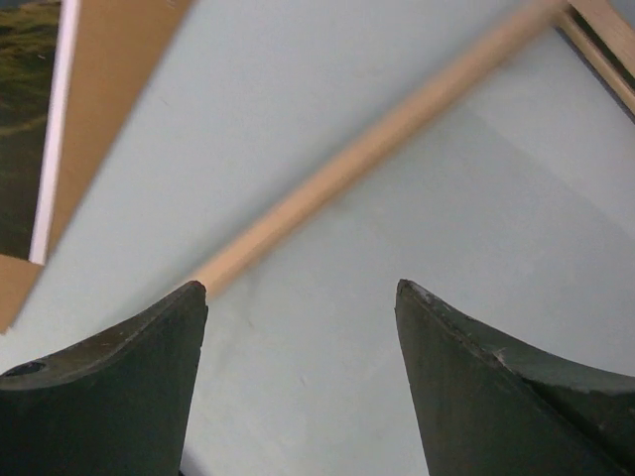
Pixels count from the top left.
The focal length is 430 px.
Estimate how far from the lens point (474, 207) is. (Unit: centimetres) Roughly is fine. Around 28 centimetres.
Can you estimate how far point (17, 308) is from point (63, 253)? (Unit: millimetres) They're about 64 millimetres apart.
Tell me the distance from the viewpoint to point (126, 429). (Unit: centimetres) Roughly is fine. I'd say 8 centimetres.
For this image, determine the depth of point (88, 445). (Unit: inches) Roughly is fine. The camera is 3 inches from point (88, 445).
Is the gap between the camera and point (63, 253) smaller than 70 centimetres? yes
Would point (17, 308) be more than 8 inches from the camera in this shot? yes
